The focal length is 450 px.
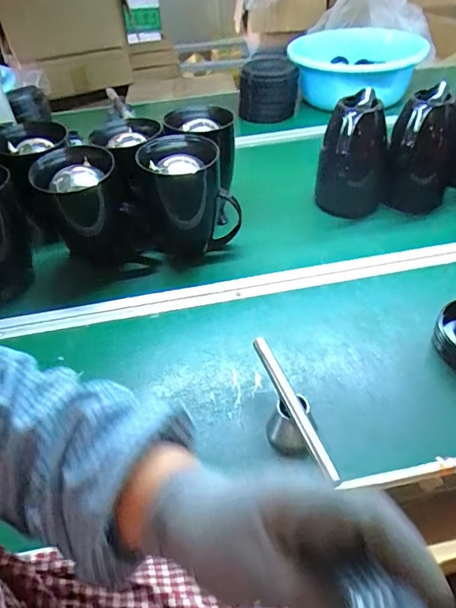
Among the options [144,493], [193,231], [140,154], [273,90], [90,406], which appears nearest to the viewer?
[144,493]

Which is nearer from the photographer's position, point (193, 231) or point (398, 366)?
point (398, 366)

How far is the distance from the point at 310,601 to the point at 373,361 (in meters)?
0.46

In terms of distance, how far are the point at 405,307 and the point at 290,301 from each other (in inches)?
7.12

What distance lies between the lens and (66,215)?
2.385ft

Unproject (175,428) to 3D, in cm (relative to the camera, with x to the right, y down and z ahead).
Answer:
(-3.4, 8.1, 29.3)

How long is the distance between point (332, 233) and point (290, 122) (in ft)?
1.83

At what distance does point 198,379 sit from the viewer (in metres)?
0.62

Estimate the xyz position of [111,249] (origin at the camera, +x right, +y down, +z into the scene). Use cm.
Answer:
(-21.1, -9.8, 81.7)

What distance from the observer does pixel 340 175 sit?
84.3 cm

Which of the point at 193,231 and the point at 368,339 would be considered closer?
the point at 368,339

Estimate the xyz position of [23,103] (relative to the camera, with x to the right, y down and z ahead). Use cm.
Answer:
(-49.2, -48.4, 108.5)

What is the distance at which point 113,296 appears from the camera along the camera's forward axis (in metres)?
0.75

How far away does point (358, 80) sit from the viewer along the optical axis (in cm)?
129.3

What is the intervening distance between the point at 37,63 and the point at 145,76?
22.58 inches

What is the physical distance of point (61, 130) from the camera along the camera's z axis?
77.4cm

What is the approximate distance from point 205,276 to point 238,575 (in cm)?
61.5

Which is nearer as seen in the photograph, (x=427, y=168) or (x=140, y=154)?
(x=140, y=154)

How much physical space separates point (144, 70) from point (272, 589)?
2.13 metres

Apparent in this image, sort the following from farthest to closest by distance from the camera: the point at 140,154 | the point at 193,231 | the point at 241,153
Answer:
the point at 241,153 > the point at 193,231 > the point at 140,154

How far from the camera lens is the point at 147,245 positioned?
809mm

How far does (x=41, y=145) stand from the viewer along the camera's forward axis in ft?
2.53

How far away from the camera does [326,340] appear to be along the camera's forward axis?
664mm
